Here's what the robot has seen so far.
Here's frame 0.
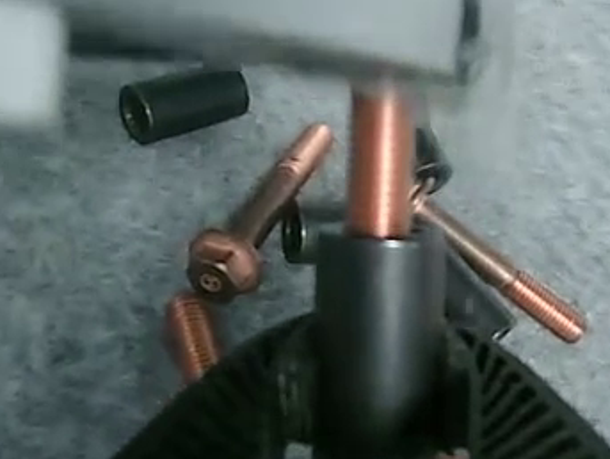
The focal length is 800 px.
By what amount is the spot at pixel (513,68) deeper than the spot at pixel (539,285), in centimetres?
8.1 centimeters
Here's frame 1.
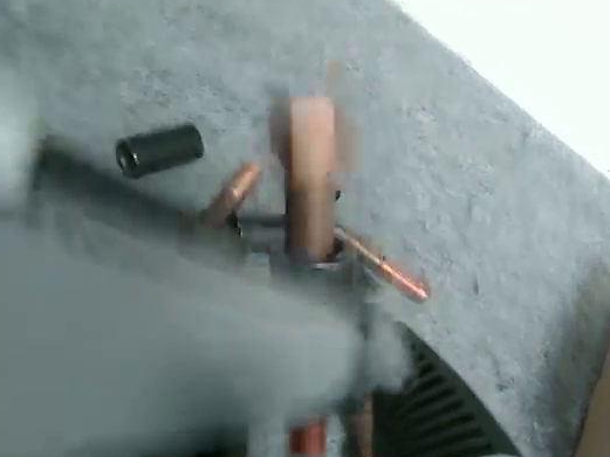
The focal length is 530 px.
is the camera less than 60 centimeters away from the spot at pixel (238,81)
yes
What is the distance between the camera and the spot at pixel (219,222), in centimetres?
22.4 centimeters
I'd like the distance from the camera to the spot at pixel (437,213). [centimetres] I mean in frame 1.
29.6 centimeters
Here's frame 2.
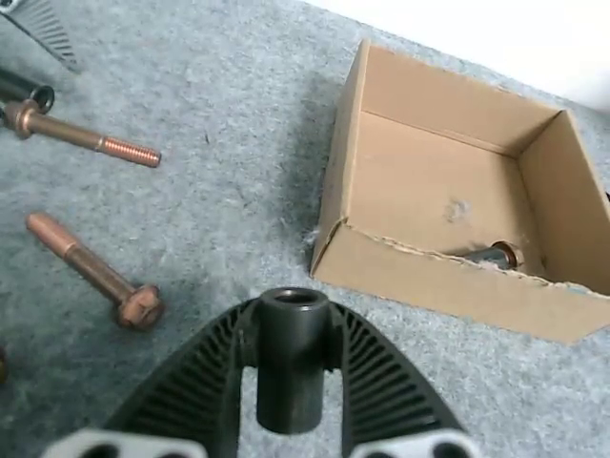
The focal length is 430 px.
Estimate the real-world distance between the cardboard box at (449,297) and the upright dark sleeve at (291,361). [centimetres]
12.8 centimeters
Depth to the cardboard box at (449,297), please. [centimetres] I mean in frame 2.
21.2 centimeters
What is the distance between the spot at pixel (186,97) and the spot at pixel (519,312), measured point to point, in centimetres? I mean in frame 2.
22.9 centimeters
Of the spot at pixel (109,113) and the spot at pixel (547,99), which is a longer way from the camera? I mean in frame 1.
the spot at pixel (547,99)
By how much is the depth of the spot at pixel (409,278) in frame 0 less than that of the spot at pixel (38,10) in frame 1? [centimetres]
17.2 centimeters
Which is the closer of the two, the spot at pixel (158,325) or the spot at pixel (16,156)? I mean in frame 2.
the spot at pixel (158,325)
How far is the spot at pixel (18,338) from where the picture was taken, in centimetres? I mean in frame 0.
19.5 centimeters
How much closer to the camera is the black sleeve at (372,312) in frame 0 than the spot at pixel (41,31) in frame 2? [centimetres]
7.0 centimeters
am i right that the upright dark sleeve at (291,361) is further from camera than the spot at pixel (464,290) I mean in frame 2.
no
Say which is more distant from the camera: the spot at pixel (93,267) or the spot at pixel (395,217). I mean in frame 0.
the spot at pixel (93,267)
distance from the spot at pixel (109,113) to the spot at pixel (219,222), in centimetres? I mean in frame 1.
7.9 centimeters
